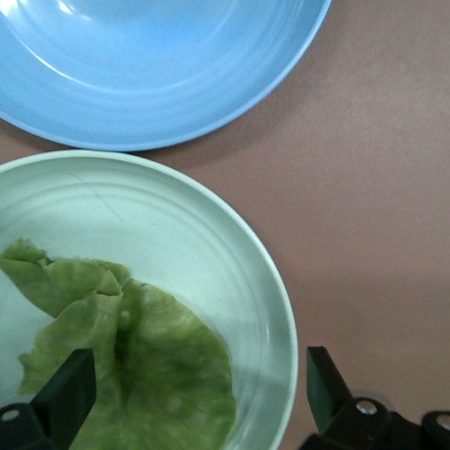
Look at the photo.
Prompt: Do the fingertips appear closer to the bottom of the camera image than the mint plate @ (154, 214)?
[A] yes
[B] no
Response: A

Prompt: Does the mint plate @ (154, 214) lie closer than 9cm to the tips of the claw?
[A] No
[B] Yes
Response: B

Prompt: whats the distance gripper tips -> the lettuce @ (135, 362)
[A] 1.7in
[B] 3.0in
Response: A

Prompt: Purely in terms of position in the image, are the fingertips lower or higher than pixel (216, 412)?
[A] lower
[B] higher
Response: B

